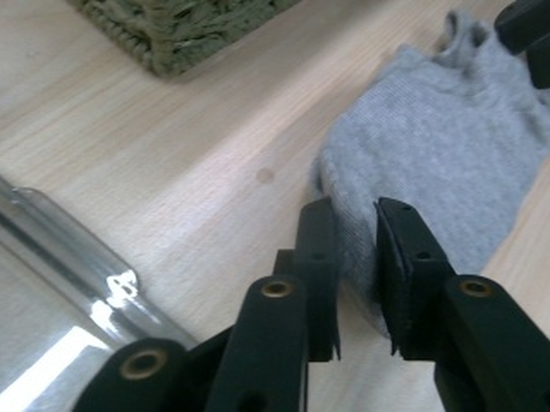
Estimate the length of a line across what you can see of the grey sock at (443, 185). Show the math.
Actual size ≈ 7.7 cm
Edge pixels: (353, 106), (503, 237)
Size in pixels = √((503 - 353)² + (237 - 106)²) = 199 px
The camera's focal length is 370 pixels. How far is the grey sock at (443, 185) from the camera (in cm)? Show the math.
Depth = focal length · actual size / size in pixels = 370 · 7.7 / 199 = 14.3 cm
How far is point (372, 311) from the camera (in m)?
0.095
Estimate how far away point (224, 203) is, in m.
0.123
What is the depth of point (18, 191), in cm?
10.2
